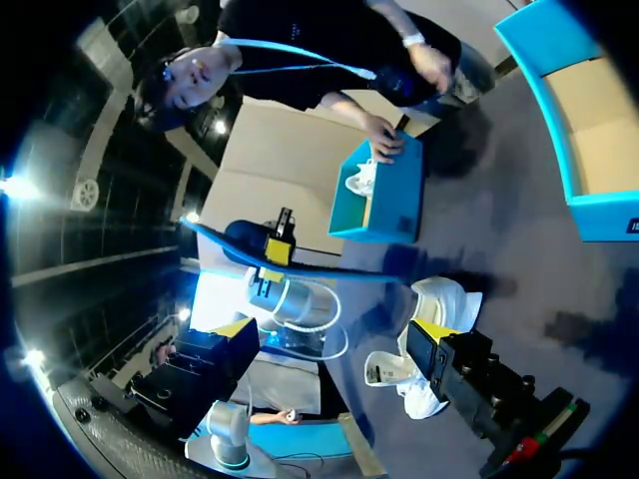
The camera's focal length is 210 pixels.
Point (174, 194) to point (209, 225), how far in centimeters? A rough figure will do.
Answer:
381
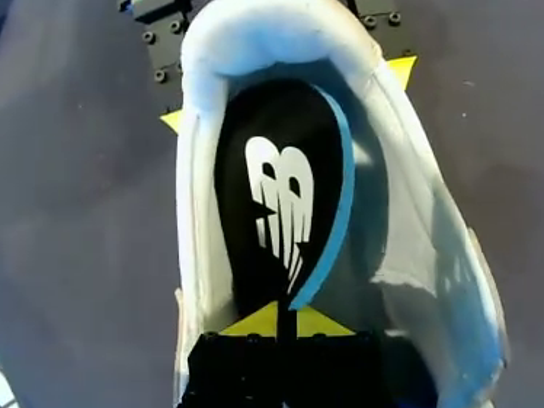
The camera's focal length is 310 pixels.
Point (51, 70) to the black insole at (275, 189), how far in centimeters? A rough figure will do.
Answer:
26
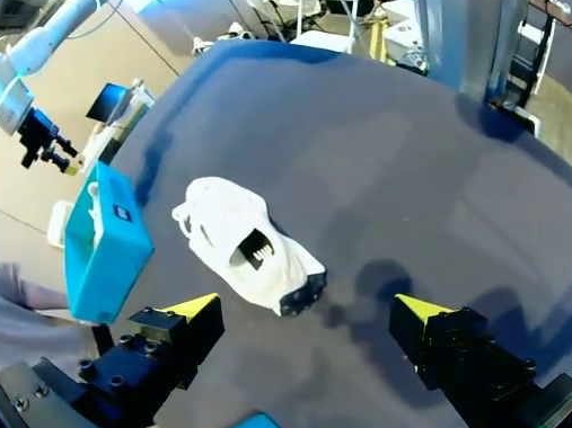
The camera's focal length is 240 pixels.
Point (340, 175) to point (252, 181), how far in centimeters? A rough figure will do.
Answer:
16
